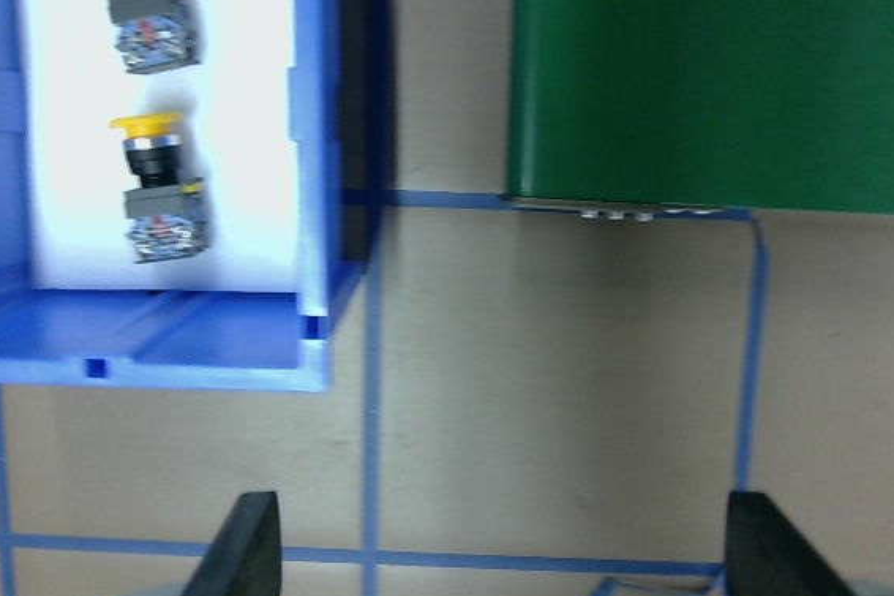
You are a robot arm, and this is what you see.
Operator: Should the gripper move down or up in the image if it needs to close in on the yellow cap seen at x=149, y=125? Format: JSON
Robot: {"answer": "up"}
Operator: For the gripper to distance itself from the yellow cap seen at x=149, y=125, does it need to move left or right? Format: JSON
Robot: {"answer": "right"}
